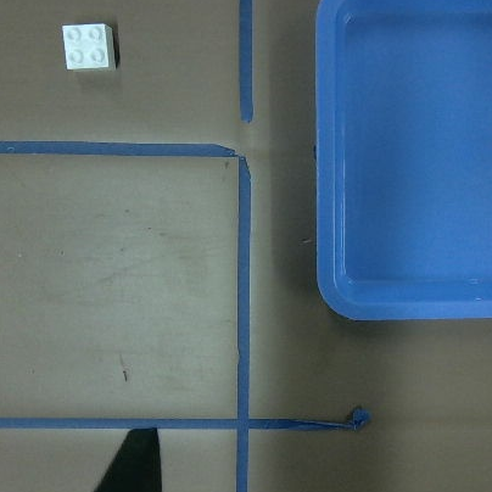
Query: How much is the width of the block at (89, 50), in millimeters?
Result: The block at (89, 50): about 33 millimeters.
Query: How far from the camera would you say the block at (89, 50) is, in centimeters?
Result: Roughly 40.7 centimeters from the viewpoint.
